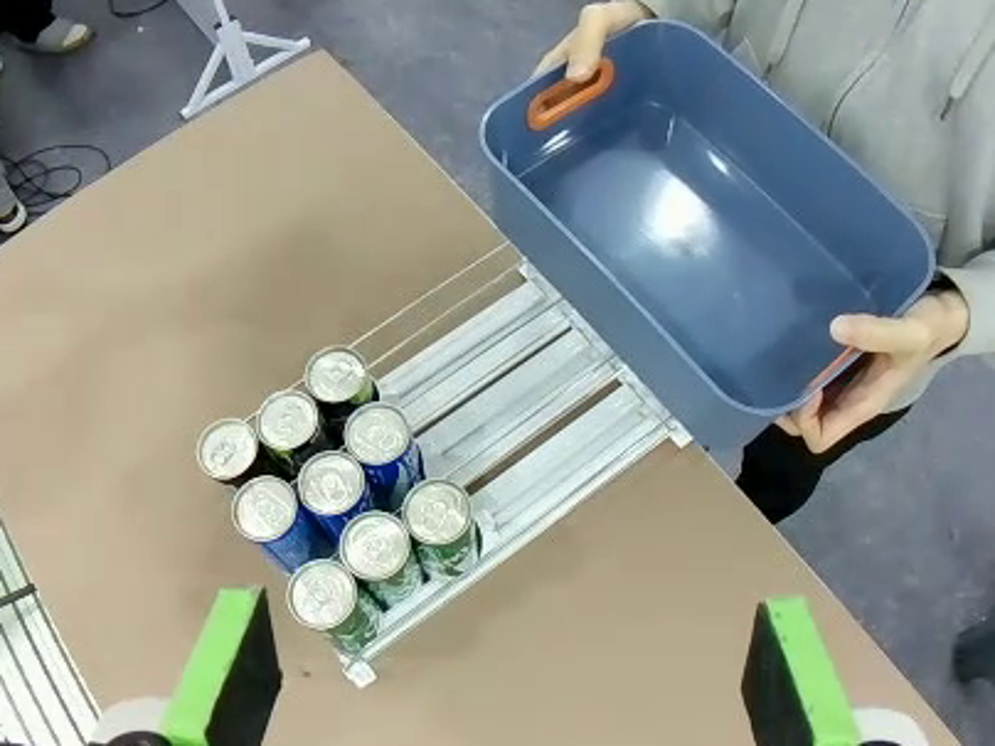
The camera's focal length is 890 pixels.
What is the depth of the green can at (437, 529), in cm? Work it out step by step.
True size: about 4.7 cm
Opposite edges: (411, 541), (470, 516)
Size in the image = sqrt((470 - 411)^2 + (541 - 516)^2) = 64 px
Distance = focal length * true size / size in the image = 890 * 4.7 / 64 = 65.4 cm
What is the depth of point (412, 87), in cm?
216.1
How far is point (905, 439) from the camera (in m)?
1.750
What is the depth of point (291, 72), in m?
1.035
